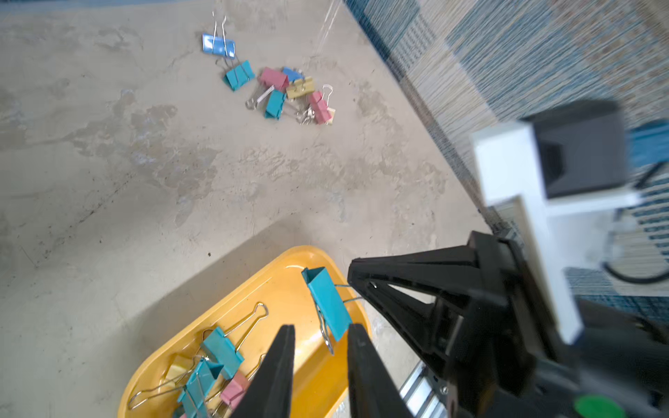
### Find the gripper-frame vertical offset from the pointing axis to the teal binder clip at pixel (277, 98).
5.6 cm up

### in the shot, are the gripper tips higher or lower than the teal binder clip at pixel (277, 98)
Lower

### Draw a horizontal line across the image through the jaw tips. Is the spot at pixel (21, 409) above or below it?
Below

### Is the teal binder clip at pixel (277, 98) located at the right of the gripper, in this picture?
Nope

